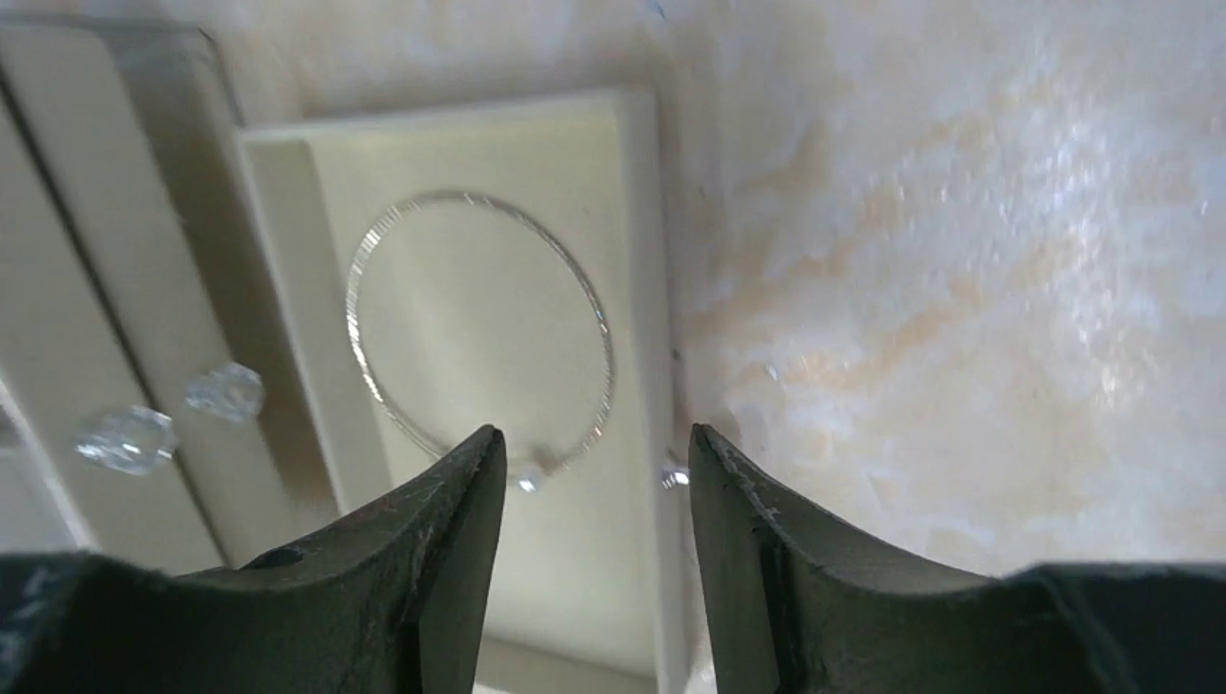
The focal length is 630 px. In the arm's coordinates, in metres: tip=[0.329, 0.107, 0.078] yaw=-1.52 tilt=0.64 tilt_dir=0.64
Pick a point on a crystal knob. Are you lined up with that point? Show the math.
Crystal knob: at (125, 440)
Going straight down, the gripper lands at: (672, 354)
Gap right in the image ≈ -0.138 m
Gap up in the image ≈ -0.017 m
Image right, in the arm's axes = (cos(yaw), sin(yaw)) = (cos(-1.52), sin(-1.52)) = (0.051, -0.999)
Image up, in the arm's axes = (-sin(yaw), cos(yaw)) = (0.999, 0.051)
Move = gap right × image right + gap up × image up = -0.138 × (0.051, -0.999) + (-0.017) × (0.999, 0.051) = (-0.024, 0.137) m
Goal = tip + move = (0.329, 0.107) + (-0.024, 0.137) = (0.305, 0.244) m
Distance to move = √((-0.024)² + 0.137²) = 0.139 m
Lined up (within 0.02 m)? 0.139 ≥ 0.02, so no
